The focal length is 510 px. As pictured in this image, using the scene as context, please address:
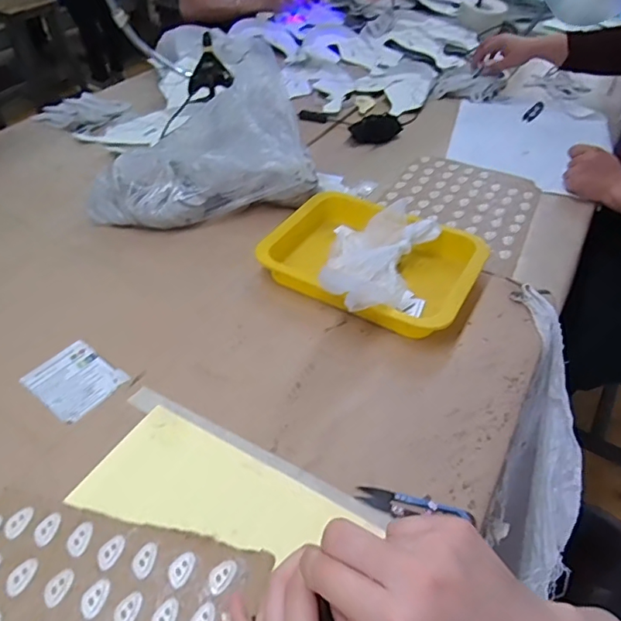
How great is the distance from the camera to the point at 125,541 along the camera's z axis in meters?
0.41

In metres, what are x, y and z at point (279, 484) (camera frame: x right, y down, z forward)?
(-0.027, 0.152, 0.449)

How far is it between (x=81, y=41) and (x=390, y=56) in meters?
1.82

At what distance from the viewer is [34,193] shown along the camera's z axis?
2.544 feet

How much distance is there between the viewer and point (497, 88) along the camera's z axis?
1.18 meters

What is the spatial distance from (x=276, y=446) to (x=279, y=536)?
0.08 meters

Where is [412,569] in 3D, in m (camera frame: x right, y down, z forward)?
(0.047, 0.119, 0.236)

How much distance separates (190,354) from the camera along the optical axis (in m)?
0.55

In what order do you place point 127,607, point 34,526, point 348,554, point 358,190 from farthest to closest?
point 358,190 > point 34,526 > point 127,607 > point 348,554

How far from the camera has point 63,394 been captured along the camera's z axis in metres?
0.51

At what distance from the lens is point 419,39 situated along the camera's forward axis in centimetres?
131.3

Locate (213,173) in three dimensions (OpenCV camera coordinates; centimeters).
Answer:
(-13.4, -19.0, 70.9)

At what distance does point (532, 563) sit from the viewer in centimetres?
62.5

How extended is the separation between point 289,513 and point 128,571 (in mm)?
131

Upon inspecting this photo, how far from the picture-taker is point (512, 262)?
735 millimetres

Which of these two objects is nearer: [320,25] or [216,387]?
[216,387]

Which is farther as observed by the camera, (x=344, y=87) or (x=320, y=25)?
(x=320, y=25)

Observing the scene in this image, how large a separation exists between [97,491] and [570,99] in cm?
122.8

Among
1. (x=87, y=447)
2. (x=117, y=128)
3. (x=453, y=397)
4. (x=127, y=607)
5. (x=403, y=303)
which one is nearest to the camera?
(x=127, y=607)

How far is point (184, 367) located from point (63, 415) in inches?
4.79

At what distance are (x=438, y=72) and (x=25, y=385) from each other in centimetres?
110.4

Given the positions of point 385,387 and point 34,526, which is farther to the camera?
point 385,387

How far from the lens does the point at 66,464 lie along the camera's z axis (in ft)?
1.49
